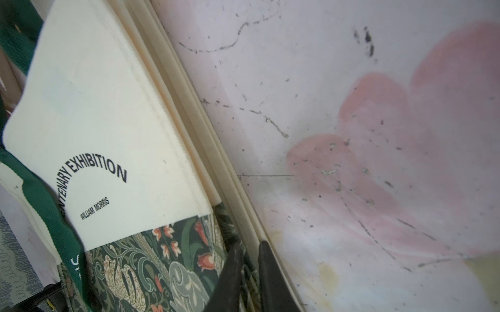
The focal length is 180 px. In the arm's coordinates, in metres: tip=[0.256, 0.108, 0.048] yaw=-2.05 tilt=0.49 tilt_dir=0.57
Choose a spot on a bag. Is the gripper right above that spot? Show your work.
Bag: pixel (94, 121)
Going straight down, the gripper lands at: (269, 216)
Offset right in the picture ≈ -0.126 m
Offset up in the picture ≈ 0.061 m
Picture right, in the arm's axes = (cos(yaw), sin(yaw)) = (cos(-2.05), sin(-2.05)) = (-0.461, -0.887)
Picture up, in the arm's axes = (-sin(yaw), cos(yaw)) = (0.887, -0.461)
Move = offset right · picture right + offset up · picture up = -0.126 · (-0.461, -0.887) + 0.061 · (0.887, -0.461) = (0.112, 0.084) m
New position = tip + move = (0.256, 0.108) + (0.112, 0.084) = (0.368, 0.192) m
Distance to move = √(0.112² + 0.084²) = 0.140 m
Lined up (within 0.02 m)? 0.140 ≥ 0.02, so no
